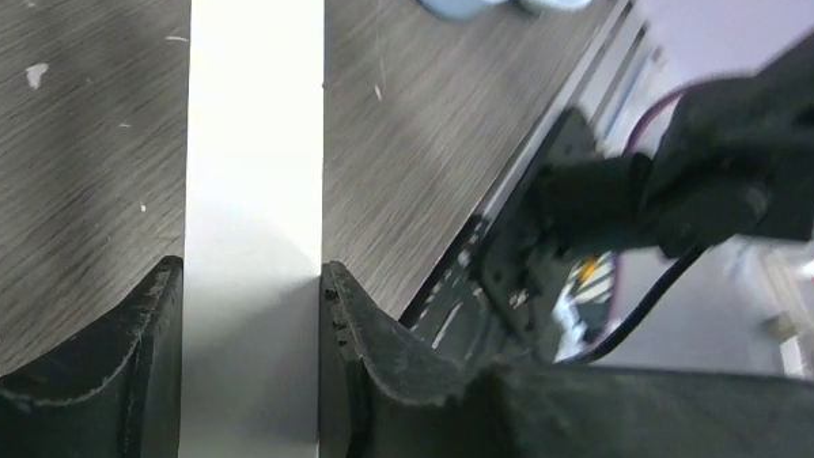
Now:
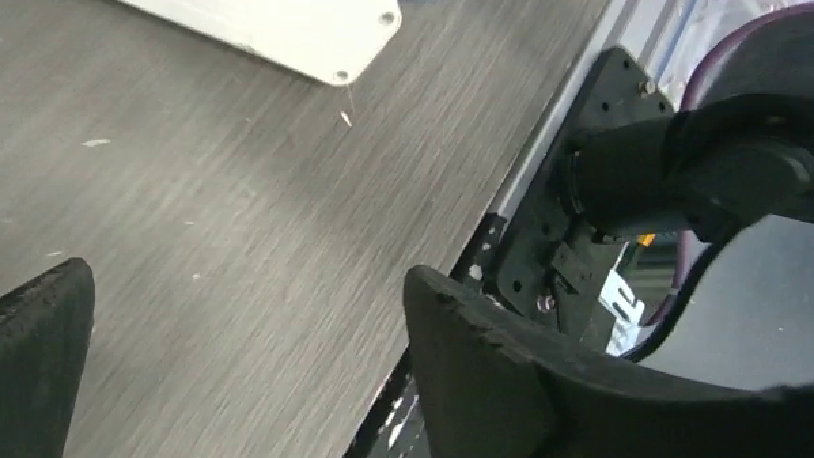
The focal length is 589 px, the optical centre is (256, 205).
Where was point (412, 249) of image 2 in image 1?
[417, 222]
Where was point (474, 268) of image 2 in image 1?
[463, 255]
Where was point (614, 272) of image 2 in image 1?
[566, 292]
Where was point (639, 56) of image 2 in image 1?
[590, 119]
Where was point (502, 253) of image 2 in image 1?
[486, 247]
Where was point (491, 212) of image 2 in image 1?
[477, 213]
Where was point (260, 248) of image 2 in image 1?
hidden
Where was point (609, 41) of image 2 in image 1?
[570, 102]
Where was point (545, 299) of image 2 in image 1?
[520, 292]
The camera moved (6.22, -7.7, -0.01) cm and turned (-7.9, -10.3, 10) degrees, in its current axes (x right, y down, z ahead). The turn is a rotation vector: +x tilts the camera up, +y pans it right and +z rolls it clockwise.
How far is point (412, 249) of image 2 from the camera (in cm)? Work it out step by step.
Match in image 1: (417, 222)
Lens distortion: small
Without the rotation = (417, 222) rotated by (7.9, 10.3, -10) degrees = (533, 99)
Disparity in y = 99 - 249 = -150 px
Pixels from centre = 99 - 205 = -106 px
Depth = (focal length * move down - pixels from centre * move ahead) / disparity = (589 * (-7.7) - (-106) * (-0.01)) / (-150) = (-4535.3 - 1.06) / (-150) = -4536.36 / (-150) = 30.2 cm
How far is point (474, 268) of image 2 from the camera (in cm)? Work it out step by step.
Match in image 1: (463, 255)
Lens distortion: small
Without the rotation = (463, 255) rotated by (7.9, 10.3, -10) degrees = (591, 125)
Disparity in y = 125 - 268 = -143 px
Pixels from centre = 125 - 205 = -80 px
Depth = (focal length * move down - pixels from centre * move ahead) / disparity = (589 * (-7.7) - (-80) * (-0.01)) / (-143) = (-4535.3 - 0.8) / (-143) = -4536.1 / (-143) = 31.7 cm
